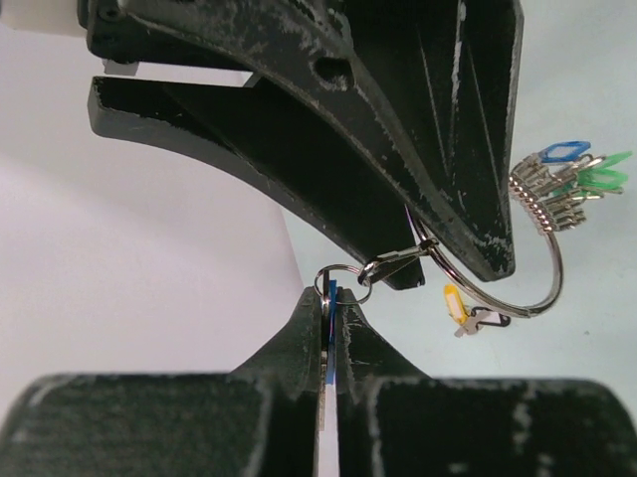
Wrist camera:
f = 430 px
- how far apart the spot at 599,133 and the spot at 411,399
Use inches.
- 15.2 in
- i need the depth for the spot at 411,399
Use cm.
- 3.3 cm
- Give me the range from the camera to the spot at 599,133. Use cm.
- 33.5 cm
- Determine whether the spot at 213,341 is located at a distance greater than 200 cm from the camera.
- no
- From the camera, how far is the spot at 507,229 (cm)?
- 12.4 cm
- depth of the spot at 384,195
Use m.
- 0.154 m
